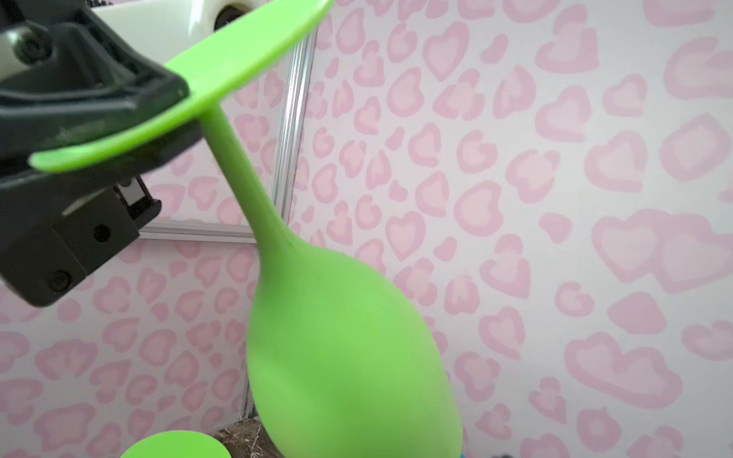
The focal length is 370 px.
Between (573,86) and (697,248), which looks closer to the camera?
(697,248)

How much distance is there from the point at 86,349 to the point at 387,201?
565 mm

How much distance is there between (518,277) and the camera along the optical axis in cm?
52.6

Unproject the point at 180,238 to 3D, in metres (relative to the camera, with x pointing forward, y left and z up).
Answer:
(0.612, 0.329, -0.015)

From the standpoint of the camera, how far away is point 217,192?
2.265 ft

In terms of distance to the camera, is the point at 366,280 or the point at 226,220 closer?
the point at 366,280

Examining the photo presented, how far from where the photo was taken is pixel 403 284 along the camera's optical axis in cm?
62.3

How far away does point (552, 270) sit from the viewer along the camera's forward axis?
506mm

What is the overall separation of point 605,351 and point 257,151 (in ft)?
2.072

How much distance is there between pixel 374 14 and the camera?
0.698 m

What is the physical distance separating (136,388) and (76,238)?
65.5 centimetres

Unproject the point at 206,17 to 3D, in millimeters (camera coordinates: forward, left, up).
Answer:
(149, 65, 80)

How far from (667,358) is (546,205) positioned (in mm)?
196

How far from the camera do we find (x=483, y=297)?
549 millimetres

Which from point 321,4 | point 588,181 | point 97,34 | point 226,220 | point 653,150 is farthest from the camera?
point 226,220

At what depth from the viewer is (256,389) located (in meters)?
0.121

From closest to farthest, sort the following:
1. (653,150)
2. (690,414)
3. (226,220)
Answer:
(690,414) → (653,150) → (226,220)

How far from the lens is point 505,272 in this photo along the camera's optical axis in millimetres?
536

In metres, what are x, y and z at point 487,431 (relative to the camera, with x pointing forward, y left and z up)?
(0.526, -0.164, -0.265)

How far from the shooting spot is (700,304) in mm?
427

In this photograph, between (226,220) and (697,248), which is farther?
(226,220)

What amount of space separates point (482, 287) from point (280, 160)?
460 mm

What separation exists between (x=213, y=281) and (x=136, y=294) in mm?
150
